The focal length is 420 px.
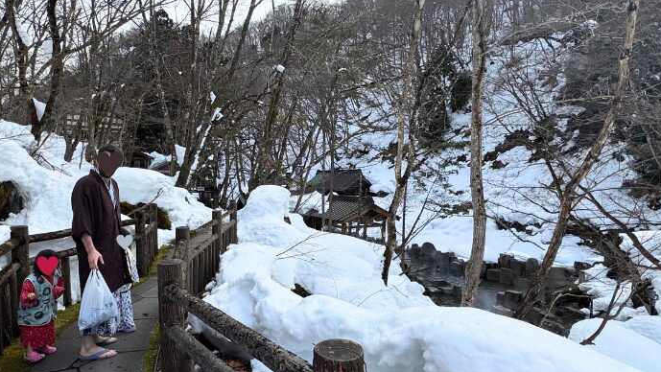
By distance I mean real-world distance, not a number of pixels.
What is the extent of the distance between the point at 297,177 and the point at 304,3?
25.8 feet

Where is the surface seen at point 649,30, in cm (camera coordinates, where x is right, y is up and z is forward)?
(779, 383, 1133)

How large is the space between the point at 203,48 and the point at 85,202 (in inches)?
411

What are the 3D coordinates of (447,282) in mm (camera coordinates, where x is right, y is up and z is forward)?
(5029, -4252, 18889)

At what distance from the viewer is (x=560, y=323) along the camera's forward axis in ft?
42.3

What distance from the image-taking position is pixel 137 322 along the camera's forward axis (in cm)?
439

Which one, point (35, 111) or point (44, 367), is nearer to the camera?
point (44, 367)

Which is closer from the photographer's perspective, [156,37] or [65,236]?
[65,236]

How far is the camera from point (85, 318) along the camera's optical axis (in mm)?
2845

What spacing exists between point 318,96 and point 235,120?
345 centimetres

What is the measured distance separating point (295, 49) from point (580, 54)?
25.1ft

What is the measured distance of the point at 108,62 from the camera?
14467 mm

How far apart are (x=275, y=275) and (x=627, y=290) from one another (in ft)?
34.5

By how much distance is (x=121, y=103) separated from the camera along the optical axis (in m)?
19.4

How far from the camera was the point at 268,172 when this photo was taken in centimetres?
1731

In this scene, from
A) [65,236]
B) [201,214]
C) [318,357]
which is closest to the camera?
[318,357]

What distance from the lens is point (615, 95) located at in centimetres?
566

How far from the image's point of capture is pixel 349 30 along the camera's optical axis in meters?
14.9

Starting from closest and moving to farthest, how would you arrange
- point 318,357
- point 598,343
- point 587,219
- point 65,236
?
point 318,357
point 65,236
point 598,343
point 587,219

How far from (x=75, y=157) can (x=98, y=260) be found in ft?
58.8

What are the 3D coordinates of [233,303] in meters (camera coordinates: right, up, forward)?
(-0.99, -1.19, 4.12)

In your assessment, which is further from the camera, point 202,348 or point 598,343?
point 598,343

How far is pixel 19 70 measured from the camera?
737 centimetres
